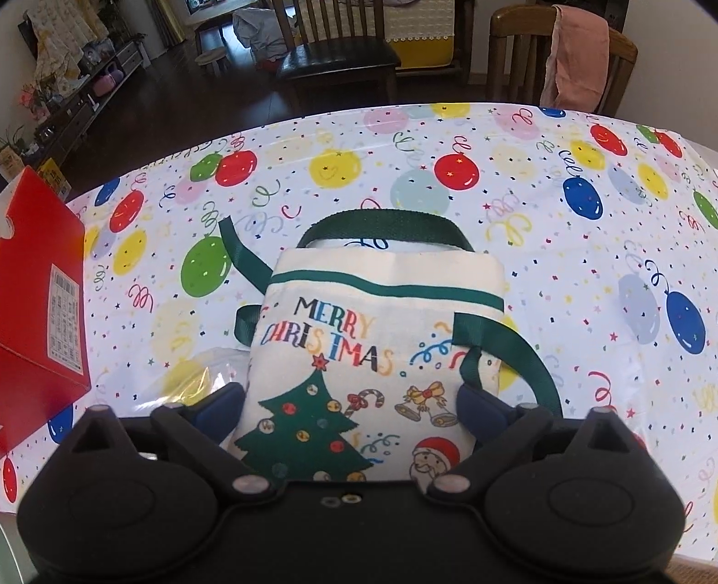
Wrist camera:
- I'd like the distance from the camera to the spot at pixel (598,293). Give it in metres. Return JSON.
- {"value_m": 0.184}
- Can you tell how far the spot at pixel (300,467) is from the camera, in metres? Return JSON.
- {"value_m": 0.114}
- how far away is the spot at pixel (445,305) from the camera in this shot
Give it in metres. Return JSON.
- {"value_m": 0.153}
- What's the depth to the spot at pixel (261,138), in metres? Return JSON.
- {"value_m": 0.291}
